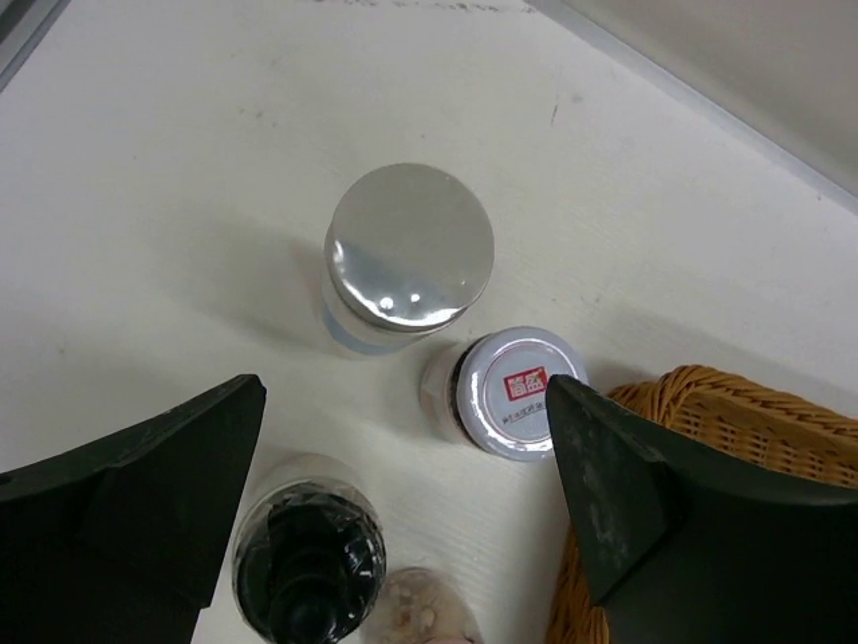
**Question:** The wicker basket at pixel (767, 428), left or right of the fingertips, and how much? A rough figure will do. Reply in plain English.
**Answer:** Roughly 0.23 m right.

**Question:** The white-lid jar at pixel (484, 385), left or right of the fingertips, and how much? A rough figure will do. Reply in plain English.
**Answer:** Roughly 0.03 m right.

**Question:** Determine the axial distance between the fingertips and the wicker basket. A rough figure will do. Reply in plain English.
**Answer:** It's 0.08 m.

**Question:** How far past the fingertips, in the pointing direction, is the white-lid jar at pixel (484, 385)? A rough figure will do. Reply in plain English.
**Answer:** Roughly 0.05 m ahead of the tips.

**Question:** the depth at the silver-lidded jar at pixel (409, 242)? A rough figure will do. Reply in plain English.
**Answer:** 0.18 m.

